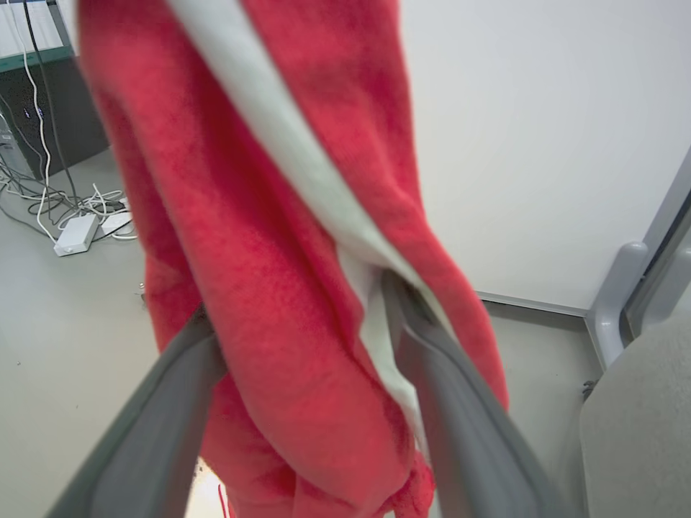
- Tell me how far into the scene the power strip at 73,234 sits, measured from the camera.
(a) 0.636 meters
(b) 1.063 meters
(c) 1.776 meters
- b
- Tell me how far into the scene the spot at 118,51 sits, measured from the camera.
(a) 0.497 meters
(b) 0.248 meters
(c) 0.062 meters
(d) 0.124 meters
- c
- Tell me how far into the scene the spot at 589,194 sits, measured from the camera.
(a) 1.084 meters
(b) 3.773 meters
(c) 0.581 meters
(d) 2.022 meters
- c
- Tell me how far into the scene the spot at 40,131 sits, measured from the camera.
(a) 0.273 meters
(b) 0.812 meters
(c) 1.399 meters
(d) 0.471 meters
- c
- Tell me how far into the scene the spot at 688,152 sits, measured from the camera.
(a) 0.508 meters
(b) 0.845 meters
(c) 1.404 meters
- a
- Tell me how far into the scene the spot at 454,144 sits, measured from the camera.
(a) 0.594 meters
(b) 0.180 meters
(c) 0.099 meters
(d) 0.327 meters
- a
